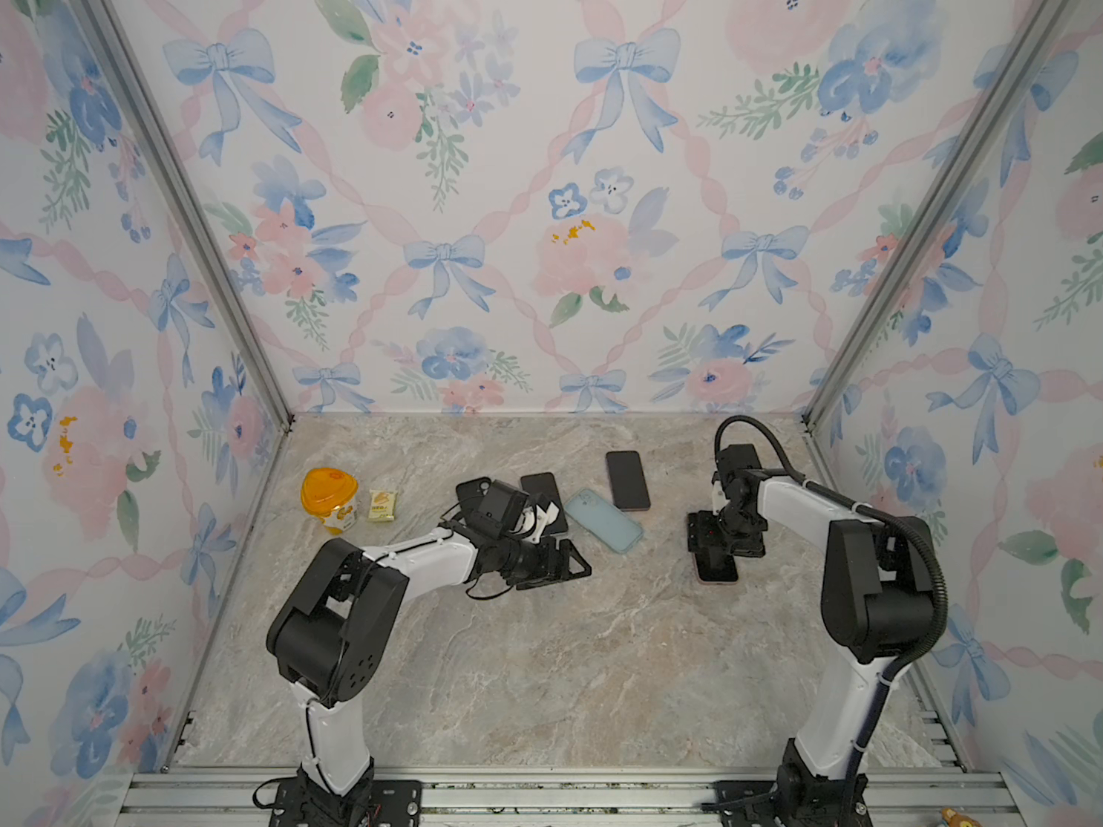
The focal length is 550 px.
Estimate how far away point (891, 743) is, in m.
0.82
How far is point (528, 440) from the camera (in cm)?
119.7
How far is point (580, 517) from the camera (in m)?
1.07
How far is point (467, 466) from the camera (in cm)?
115.0
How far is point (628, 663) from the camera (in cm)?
89.1
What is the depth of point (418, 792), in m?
0.77
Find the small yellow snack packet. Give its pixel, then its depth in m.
(381, 505), 1.064 m
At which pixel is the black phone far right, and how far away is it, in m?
(629, 491), 1.097 m
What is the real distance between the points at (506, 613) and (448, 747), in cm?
22.4
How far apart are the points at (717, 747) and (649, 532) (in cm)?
37.8
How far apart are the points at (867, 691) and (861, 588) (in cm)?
12.7
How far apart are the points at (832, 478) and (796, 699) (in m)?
0.54
